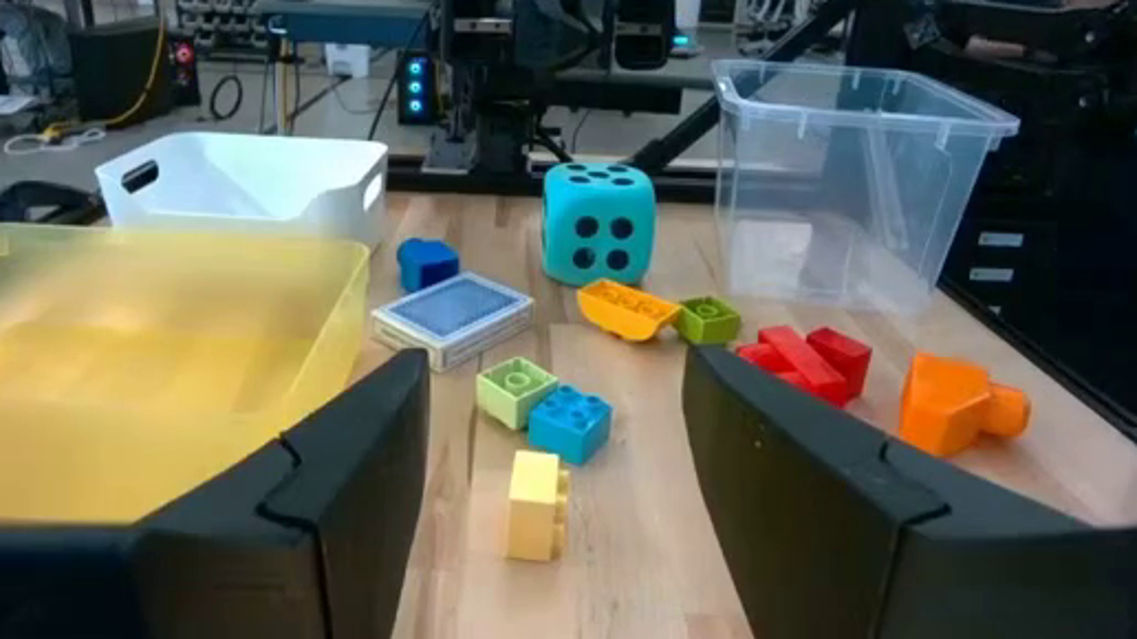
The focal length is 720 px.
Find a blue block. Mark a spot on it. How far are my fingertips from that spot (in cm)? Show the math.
Where the fingertips would meet: at (566, 374), depth ≈ 11.0 cm
Blue block: at (569, 421), depth ≈ 35.9 cm
Ahead = object depth - fingertip depth = 35.9 - 11.0 = 24.9 cm
Right of the fingertips ≈ 2.5 cm
Down from the fingertips ≈ 6.8 cm
Distance = sqrt(ahead^2 + right^2 + down^2) = sqrt(24.9^2 + 2.5^2 + 6.8^2) = 25.9 cm
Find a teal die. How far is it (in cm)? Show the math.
Position in the image: (598, 197)
Opposite edges: (545, 224), (653, 224)
Size in pixels = 653 - 545 = 108 px
True size ≈ 8.0 cm
Depth = focal length * true size / size in pixels = 720 * 8.0 / 108 = 53.3 cm
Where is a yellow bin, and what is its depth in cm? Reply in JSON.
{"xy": [76, 362], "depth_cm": 42.4}
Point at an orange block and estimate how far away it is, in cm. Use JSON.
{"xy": [957, 408], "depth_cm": 36.2}
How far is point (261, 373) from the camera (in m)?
0.422
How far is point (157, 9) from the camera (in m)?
4.271
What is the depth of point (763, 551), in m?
0.083
